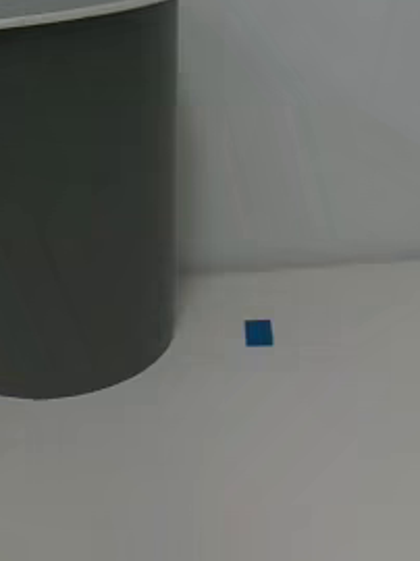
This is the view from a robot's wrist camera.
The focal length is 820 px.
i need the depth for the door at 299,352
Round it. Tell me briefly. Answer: The camera can't see the door from here.
Along the viewing direction, how far away is the point at 179,225? Round it. Tell me briefly. Answer: Close to 26 inches.
If you stretched a string from the point at 88,416 straight to the point at 277,59, how long would it be? Round it. Tell me briefly. Answer: Somewhere around 11 inches.
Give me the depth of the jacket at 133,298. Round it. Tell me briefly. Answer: I can't tell, because I don't see any jacket.
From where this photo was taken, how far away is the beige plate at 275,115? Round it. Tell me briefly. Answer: I can't see the beige plate here.
